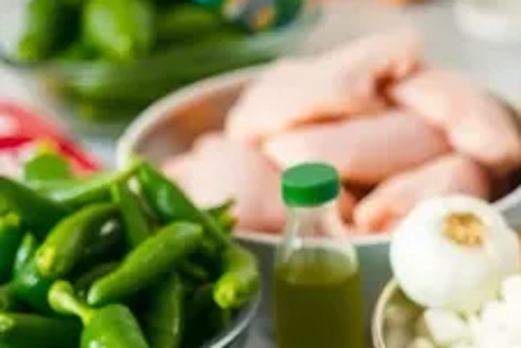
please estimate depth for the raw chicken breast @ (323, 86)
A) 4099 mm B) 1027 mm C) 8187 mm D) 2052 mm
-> B
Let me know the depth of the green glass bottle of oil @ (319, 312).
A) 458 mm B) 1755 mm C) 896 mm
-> C
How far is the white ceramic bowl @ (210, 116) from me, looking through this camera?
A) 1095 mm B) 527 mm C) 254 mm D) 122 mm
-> A
